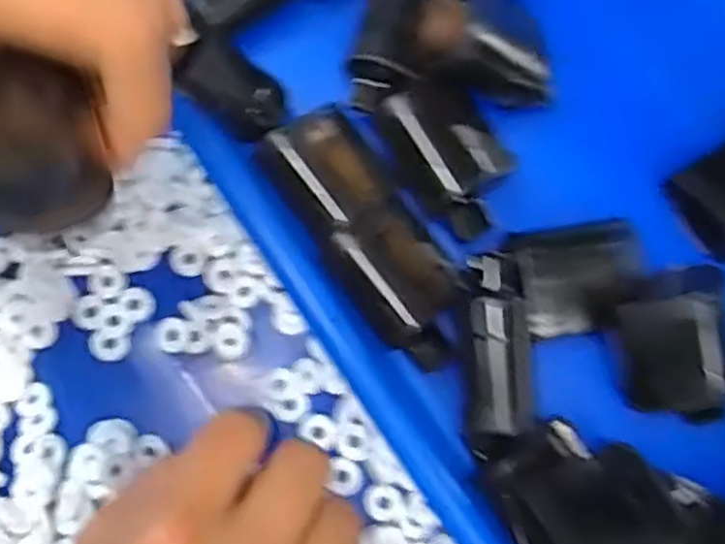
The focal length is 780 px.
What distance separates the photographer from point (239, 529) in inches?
8.79

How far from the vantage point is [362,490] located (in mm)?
299

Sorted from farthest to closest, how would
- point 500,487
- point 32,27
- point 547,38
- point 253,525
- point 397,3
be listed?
1. point 547,38
2. point 397,3
3. point 500,487
4. point 253,525
5. point 32,27

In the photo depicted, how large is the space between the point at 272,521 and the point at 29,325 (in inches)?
5.21

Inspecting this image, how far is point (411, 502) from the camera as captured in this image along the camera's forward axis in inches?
11.83

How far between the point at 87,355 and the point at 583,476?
18.6 cm

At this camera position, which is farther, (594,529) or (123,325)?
(123,325)

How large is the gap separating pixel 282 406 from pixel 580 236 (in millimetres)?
127

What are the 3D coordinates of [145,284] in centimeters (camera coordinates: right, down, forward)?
(-8.7, 0.5, 30.8)

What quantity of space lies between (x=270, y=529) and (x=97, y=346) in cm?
11.6

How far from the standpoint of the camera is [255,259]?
0.311 meters

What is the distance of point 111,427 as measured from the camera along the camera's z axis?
291 millimetres

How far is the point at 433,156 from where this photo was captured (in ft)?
0.898

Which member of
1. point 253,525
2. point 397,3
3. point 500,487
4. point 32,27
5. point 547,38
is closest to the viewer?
point 32,27

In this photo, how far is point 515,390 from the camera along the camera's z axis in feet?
0.800

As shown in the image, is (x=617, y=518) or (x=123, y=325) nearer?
(x=617, y=518)

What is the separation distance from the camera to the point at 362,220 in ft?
0.871

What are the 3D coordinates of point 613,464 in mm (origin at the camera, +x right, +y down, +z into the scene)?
(78, 60, 249)

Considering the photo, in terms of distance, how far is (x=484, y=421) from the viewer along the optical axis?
0.796 ft

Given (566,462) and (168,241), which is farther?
(168,241)

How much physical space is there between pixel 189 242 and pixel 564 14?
19.0cm

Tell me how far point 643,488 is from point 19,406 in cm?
22.2

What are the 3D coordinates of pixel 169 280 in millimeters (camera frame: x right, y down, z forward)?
(-78, 4, 308)
